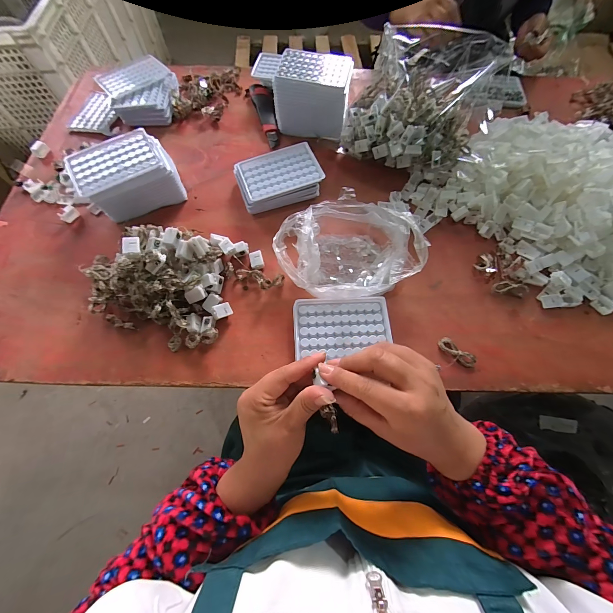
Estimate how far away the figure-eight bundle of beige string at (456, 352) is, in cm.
39.3
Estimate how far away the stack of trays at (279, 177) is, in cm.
49.0
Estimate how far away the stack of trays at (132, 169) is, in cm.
46.9
